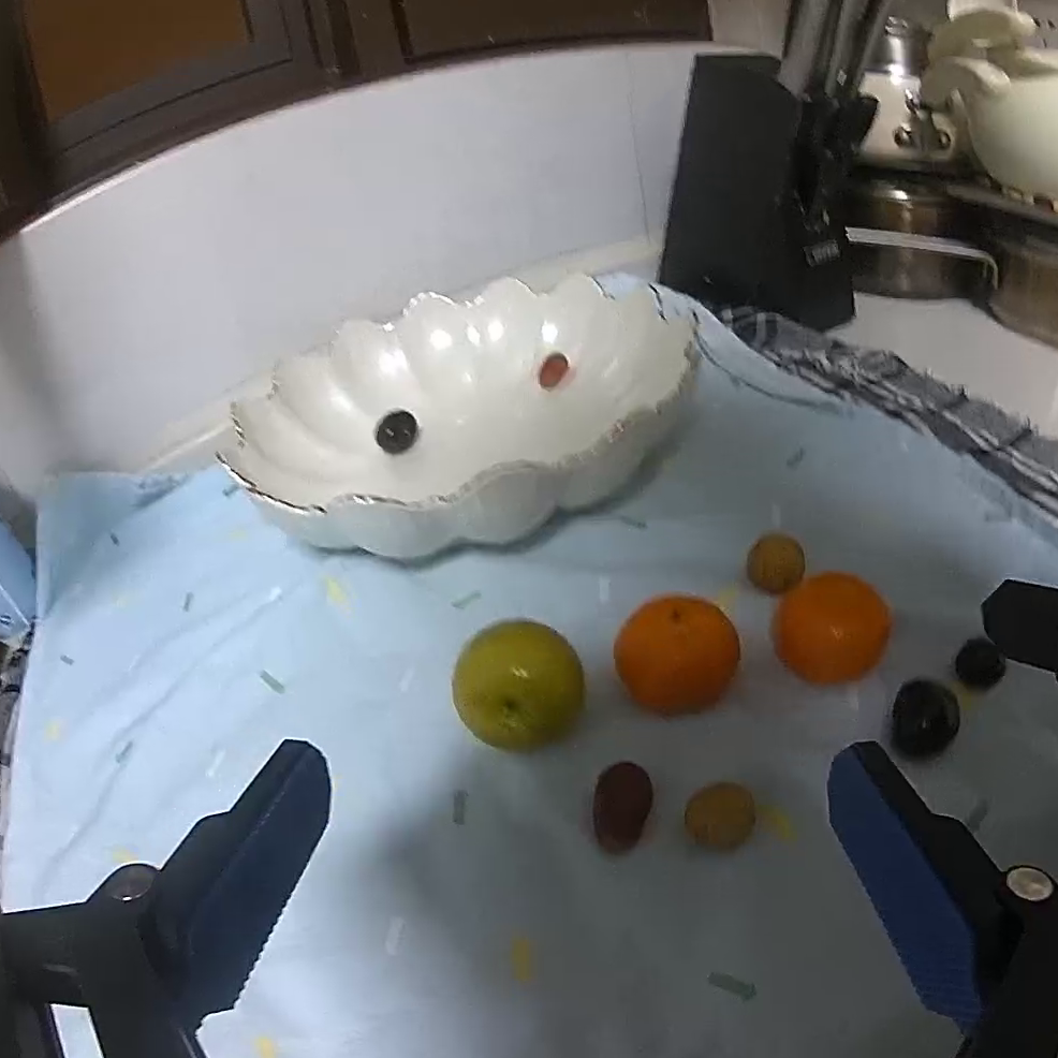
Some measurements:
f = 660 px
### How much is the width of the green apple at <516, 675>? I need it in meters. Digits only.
0.046

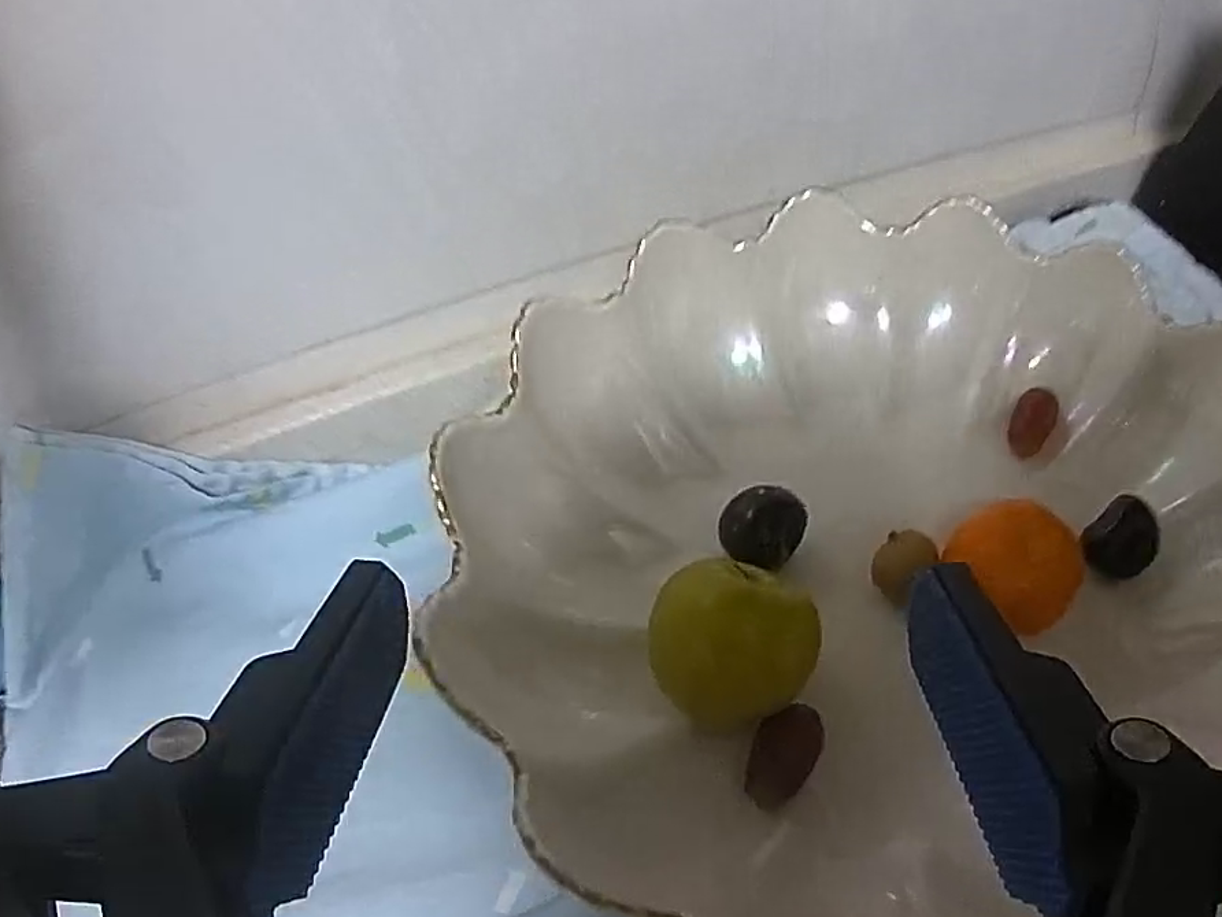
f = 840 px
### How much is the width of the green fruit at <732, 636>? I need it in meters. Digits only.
0.046

